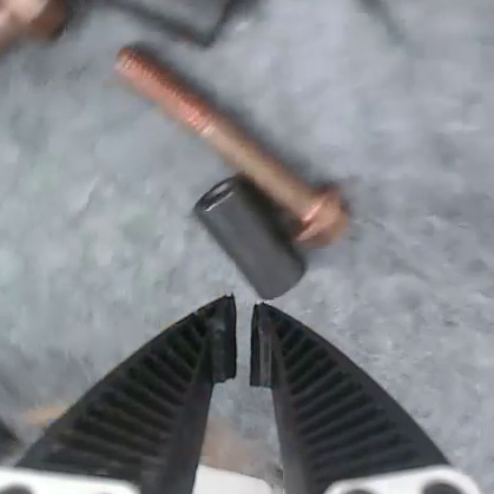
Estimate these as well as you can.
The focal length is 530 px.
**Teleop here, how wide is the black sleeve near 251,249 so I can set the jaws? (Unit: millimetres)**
~16 mm

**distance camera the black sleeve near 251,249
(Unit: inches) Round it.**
~6 in

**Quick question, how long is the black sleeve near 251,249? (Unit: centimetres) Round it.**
~4 cm

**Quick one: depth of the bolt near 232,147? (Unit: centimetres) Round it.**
~14 cm

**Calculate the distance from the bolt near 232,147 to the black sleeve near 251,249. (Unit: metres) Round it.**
~0.03 m

